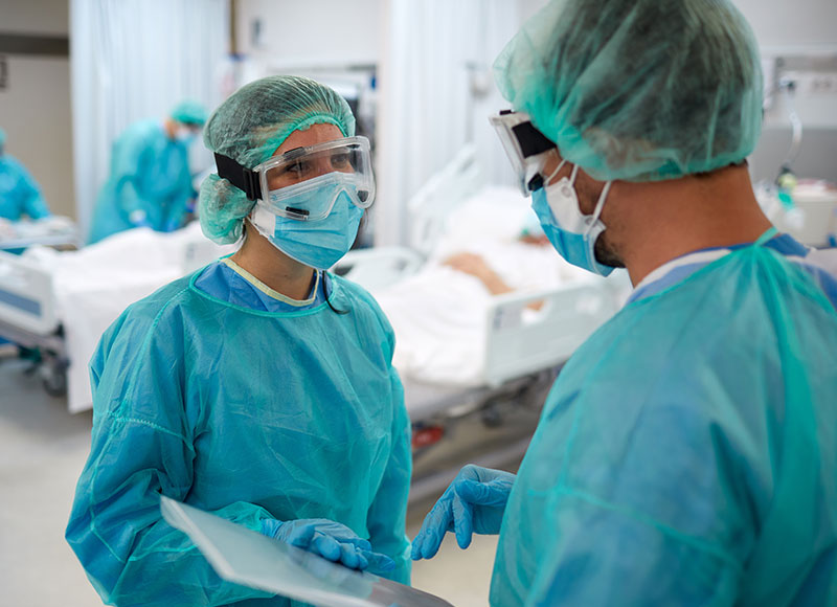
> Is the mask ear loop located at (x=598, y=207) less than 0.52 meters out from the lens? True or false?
false
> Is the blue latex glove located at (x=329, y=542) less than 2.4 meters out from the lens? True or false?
true
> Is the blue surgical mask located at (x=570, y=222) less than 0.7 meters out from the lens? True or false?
false
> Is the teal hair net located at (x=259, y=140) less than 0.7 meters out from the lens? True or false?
false
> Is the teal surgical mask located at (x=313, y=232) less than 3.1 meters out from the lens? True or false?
true
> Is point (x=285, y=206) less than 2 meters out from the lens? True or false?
true
